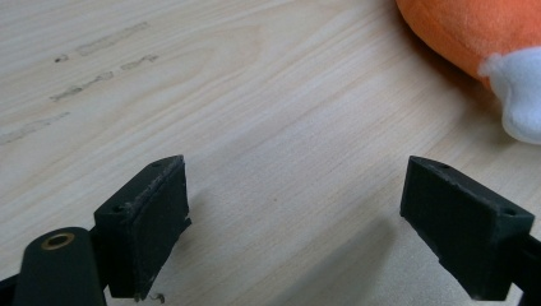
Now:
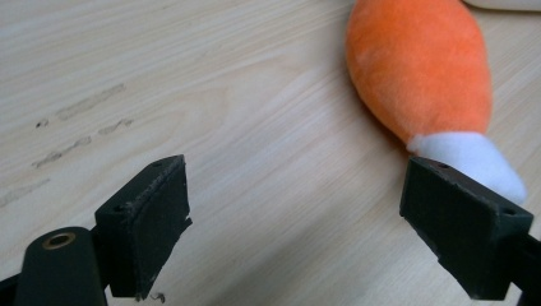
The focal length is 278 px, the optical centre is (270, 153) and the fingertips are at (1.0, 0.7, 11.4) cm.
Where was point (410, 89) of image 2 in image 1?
[484, 1]
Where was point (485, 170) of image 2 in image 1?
out of view
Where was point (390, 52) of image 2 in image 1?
out of view
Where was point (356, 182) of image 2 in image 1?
[412, 120]
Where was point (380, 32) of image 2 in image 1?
out of view
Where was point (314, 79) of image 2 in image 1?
[356, 17]
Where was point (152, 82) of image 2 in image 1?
[178, 20]
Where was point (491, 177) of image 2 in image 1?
out of view
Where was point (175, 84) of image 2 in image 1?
[203, 22]
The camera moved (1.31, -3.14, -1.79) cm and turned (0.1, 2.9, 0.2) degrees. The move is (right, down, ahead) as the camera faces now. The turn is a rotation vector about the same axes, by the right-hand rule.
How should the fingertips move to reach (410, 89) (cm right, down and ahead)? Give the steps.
In image 1: (484, 1)
Lens distortion: small
With the camera's turn undone = (484, 1) rotated by (-0.1, -2.9, -0.2) degrees = (462, 6)
Disparity in y = 6 - 89 = -83 px
Pixels from centre = 6 - 153 = -147 px
Depth = (focal length × move down - pixels from centre × move ahead) / disparity = (278 × (-3.14) - (-147) × (-1.79)) / (-83) = (-872.92 - 263.13) / (-83) = -1136.05 / (-83) = 13.7 cm
Right of the camera = (x - centre x) × depth / focal length = (410 - 270) × 13.7 / 278 = 6.9 cm
Down from the camera = (y - centre y) × depth / focal length = (89 - 153) × 13.7 / 278 = -3.2 cm
From the fingertips = (right, down, depth) - fingertips = (6.9, -3.2, 13.7) - (1.0, 0.7, 11.4) = (5.9, -3.9, 2.3) cm
Would the fingertips close on that exact spot? no
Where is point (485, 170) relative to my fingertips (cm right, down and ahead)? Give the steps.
In image 1: out of view, so can't triangulate
Depth ≈ 12.0 cm
Right of the camera = (x - centre x) × depth / focal length = (485 - 270) × 12.0 / 278 = 9.3 cm
Down from the camera = (y - centre y) × depth / focal length = (170 - 153) × 12.0 / 278 = 0.7 cm
From the fingertips = (right, down, depth) - fingertips = (9.3, 0.7, 12.0) - (1.0, 0.7, 11.4) = (8.3, 0.0, 0.6) cm
Would the fingertips close on that exact spot? no
